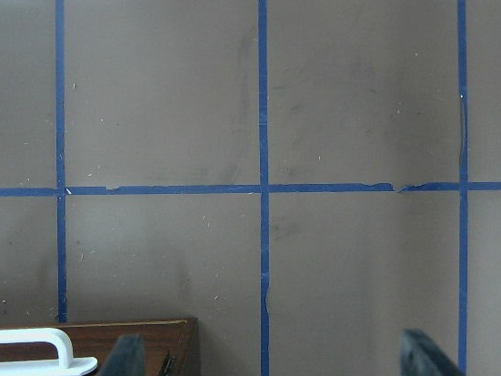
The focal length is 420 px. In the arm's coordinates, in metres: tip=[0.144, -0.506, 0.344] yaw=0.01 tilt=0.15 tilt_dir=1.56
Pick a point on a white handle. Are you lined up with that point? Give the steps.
White handle: at (66, 366)
Where the gripper would land: (250, 251)
Error right in the picture ≈ -0.171 m
Error up in the picture ≈ -0.087 m
Picture right, in the arm's axes = (cos(yaw), sin(yaw)) = (cos(0.01), sin(0.01)) = (1.000, 0.010)
Picture up, in the arm's axes = (-sin(yaw), cos(yaw)) = (-0.010, 1.000)
Move = error right × picture right + error up × picture up = -0.171 × (1.000, 0.010) + (-0.087) × (-0.010, 1.000) = (-0.170, -0.089) m
New position = tip + move = (0.144, -0.506) + (-0.170, -0.089) = (-0.026, -0.595) m
Length of the move = √((-0.170)² + (-0.089)²) = 0.192 m
Lined up (within 0.02 m)? 0.192 ≥ 0.02, so no
